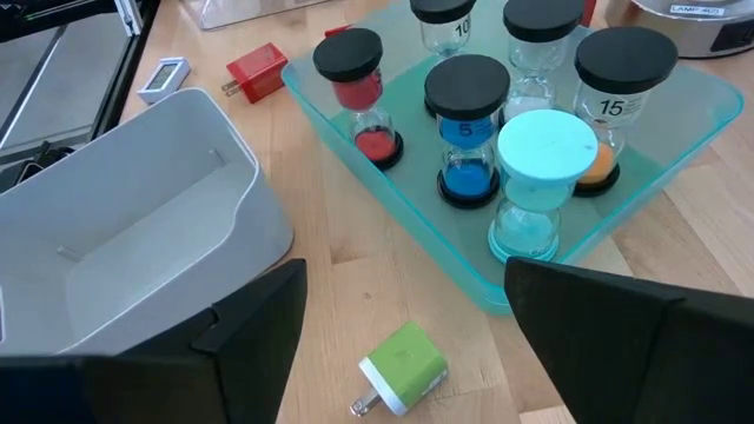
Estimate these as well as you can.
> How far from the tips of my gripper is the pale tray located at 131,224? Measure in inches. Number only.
12.7
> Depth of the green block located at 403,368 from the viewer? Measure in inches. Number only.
7.9
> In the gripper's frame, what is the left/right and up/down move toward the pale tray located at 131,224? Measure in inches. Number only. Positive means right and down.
[-9.0, 2.9]
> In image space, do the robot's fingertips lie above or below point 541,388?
above
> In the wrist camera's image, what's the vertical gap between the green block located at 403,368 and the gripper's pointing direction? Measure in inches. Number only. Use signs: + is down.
3.6
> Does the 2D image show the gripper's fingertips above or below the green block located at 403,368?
above
